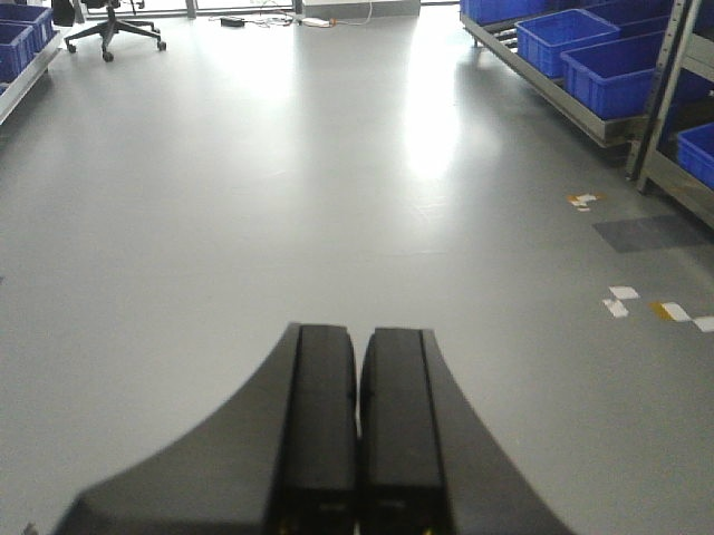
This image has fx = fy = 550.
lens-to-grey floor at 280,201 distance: 2.03 metres.
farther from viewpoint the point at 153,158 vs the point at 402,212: The point at 153,158.
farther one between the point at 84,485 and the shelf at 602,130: The shelf at 602,130.
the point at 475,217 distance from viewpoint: 1.92 metres.
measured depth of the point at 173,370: 1.38 metres.
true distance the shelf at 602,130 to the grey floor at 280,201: 1.21 metres.
